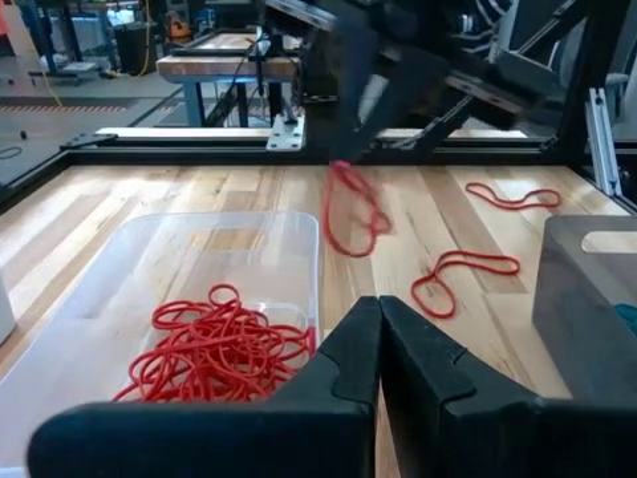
- Guess how far the surface at x=223, y=223 is from the lens. Report lengths in millimetres. Reply in plain English.
- The distance from the camera to the surface at x=223, y=223 is 478 mm.
- Camera-to-surface at x=418, y=438 range in millimetres? Reply in plain English.
- The surface at x=418, y=438 lies at roughly 69 mm from the camera.
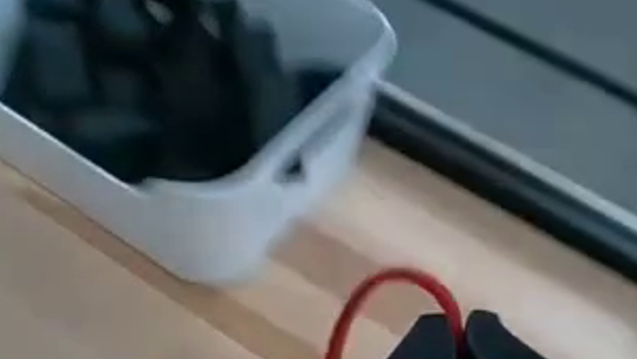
- Guess how far the surface at x=574, y=204 is from the lens. Report lengths in millimetres. Reply in plain English.
- The distance from the camera to the surface at x=574, y=204 is 351 mm.
- Camera-to-surface at x=315, y=73 range in millimetres? Reply in plain English.
- The surface at x=315, y=73 lies at roughly 336 mm from the camera.
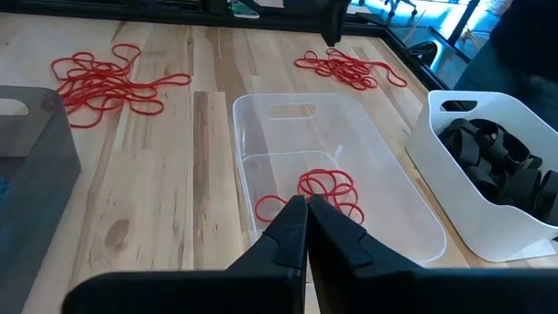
- Guess how far the surface at x=185, y=15 is from the lens. Report lengths in millimetres. Reply in plain English.
- The distance from the camera to the surface at x=185, y=15 is 559 mm.
- Camera-to-surface at x=231, y=252 range in millimetres? Reply in plain English.
- The surface at x=231, y=252 lies at roughly 269 mm from the camera.
